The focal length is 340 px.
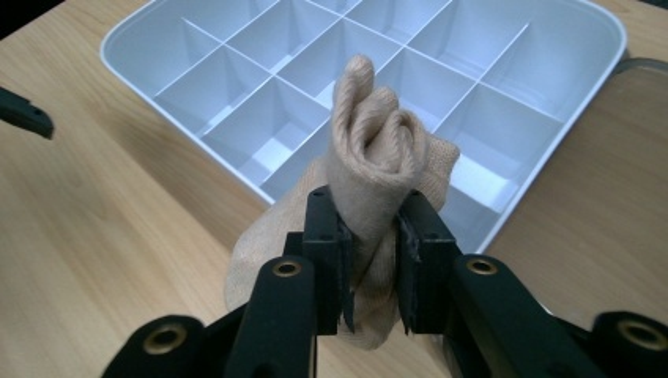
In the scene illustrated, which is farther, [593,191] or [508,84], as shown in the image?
[508,84]

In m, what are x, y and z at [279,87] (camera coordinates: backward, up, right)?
(-0.264, 0.078, -0.041)

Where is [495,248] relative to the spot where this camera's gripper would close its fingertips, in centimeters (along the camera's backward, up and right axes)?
(-12.4, -3.5, 10.3)

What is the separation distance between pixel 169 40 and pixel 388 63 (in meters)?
0.195

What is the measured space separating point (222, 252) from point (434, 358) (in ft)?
0.537

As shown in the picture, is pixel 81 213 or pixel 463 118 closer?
pixel 463 118

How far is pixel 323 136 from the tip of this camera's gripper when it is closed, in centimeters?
13.6

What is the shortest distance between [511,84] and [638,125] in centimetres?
9.7

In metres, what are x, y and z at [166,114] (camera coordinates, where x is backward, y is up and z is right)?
(-0.219, 0.048, -0.107)

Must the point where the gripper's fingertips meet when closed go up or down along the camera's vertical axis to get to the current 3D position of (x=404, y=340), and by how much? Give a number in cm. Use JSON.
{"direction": "down", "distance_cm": 9.1}

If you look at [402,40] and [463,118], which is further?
[402,40]

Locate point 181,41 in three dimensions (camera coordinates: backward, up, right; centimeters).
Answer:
(-30.9, 13.4, -13.8)

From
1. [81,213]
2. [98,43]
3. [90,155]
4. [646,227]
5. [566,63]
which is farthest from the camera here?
[98,43]

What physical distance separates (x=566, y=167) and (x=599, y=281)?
3.30 inches

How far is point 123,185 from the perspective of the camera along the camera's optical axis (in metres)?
0.298

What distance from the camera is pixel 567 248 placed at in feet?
0.753

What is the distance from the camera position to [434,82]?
26.1cm

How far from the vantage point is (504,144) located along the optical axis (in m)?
0.255

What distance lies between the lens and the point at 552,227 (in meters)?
0.237

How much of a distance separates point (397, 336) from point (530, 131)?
16.3 cm

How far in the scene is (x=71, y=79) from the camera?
36.8cm

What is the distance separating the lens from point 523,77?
283 millimetres

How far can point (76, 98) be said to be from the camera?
355 millimetres

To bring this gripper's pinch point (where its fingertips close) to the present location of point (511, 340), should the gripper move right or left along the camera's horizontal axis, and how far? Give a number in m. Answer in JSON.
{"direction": "right", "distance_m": 0.016}

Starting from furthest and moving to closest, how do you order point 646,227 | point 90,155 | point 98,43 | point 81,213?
1. point 98,43
2. point 90,155
3. point 81,213
4. point 646,227

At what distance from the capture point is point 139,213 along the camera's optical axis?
0.283 meters

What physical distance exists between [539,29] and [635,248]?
6.60 inches
